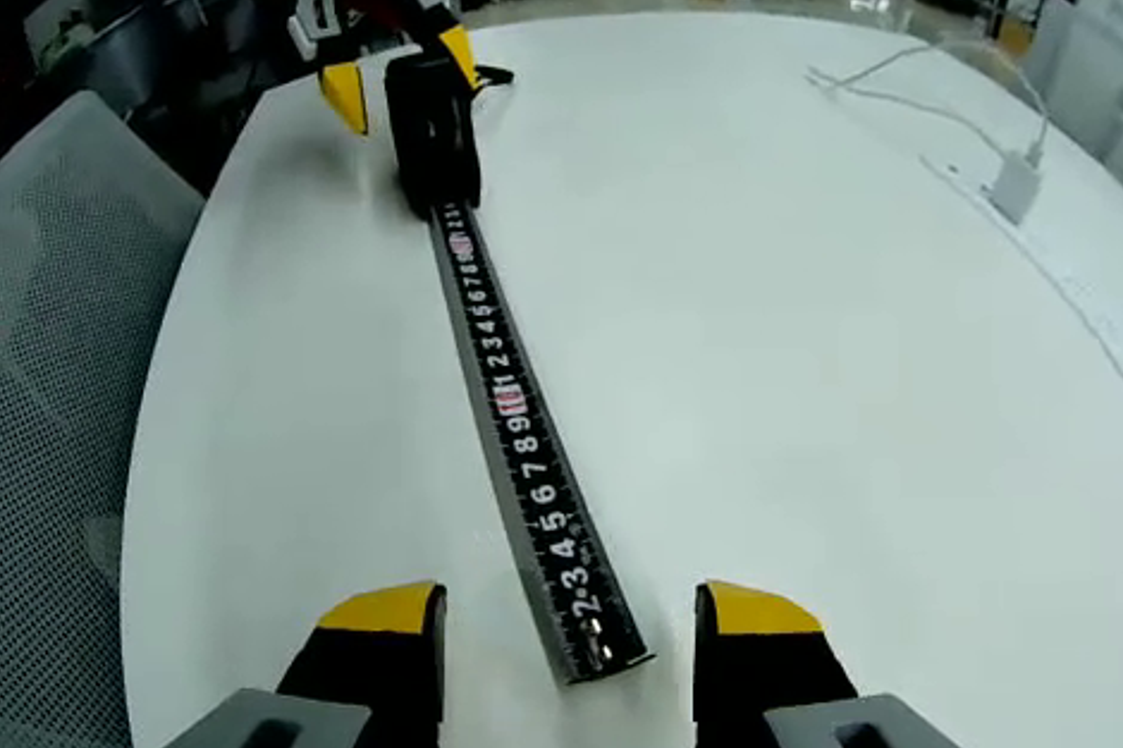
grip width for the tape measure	1 inch.
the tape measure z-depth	5 inches.
